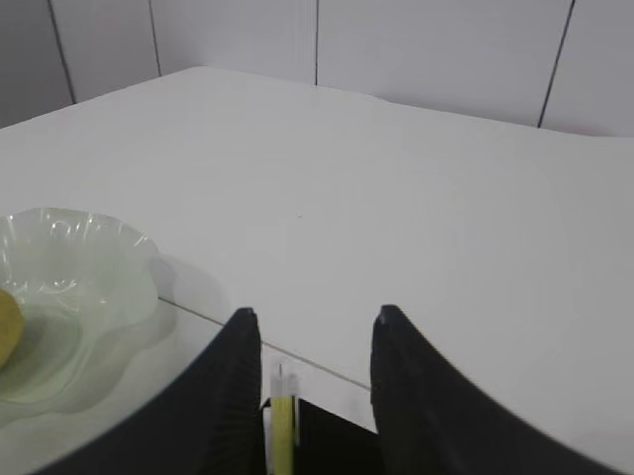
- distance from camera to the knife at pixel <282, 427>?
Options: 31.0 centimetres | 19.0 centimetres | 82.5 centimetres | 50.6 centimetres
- 19.0 centimetres
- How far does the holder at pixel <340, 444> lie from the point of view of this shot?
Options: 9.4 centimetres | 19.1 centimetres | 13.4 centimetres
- 19.1 centimetres
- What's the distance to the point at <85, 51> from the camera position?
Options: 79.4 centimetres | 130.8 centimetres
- 130.8 centimetres
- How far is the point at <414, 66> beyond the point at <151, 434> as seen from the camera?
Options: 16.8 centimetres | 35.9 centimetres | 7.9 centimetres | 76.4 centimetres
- 76.4 centimetres
